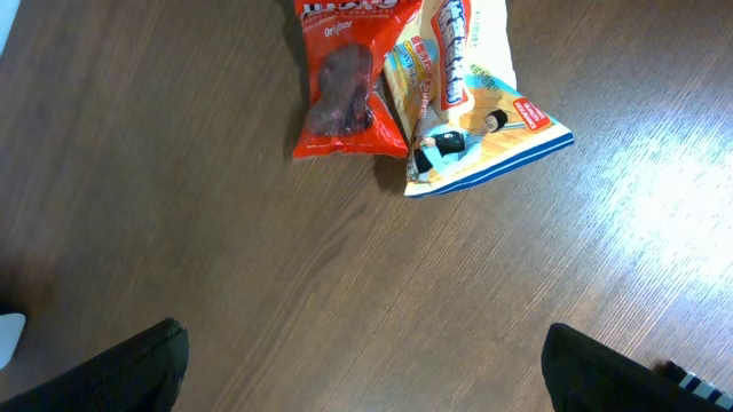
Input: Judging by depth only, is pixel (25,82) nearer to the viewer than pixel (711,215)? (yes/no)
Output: No
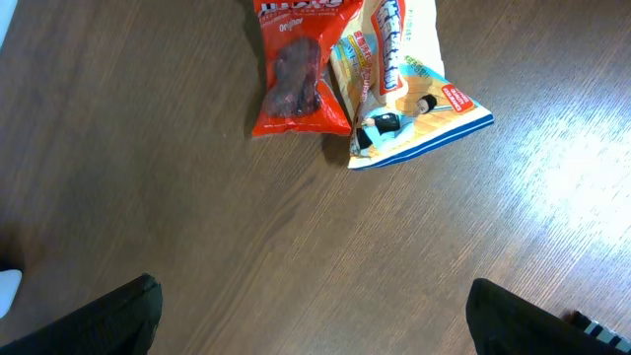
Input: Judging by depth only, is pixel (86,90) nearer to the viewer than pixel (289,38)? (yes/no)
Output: No
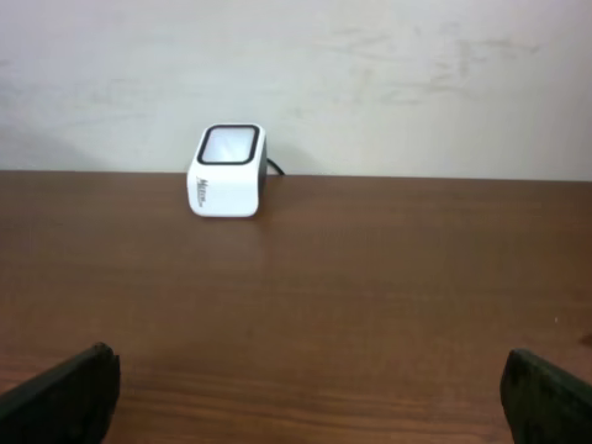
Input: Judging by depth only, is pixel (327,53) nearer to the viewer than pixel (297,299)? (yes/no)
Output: No
